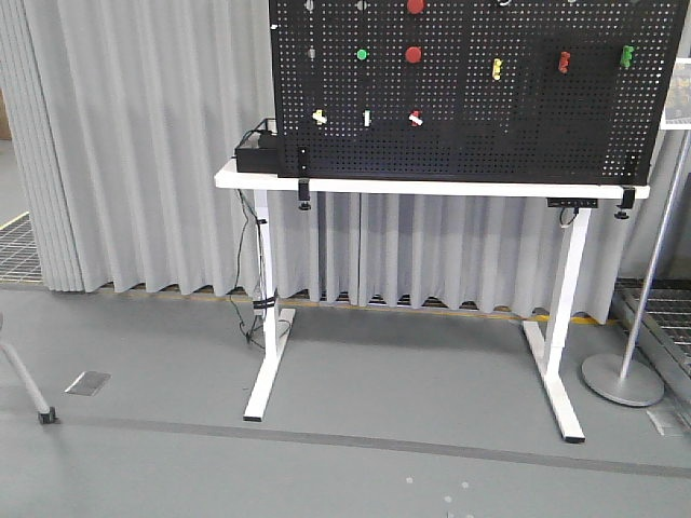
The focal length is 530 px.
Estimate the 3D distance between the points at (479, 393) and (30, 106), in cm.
213.0
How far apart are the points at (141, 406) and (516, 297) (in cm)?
157.9
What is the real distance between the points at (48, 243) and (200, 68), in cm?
112.3
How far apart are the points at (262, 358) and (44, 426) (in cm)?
76.5
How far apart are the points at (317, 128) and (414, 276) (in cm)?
106.5
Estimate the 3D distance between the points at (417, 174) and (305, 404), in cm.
92.8
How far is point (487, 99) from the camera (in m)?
1.366
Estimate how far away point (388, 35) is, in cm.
129.9
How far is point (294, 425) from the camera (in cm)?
179.6
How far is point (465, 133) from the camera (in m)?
1.391
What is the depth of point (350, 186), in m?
1.472
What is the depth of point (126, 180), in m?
2.400
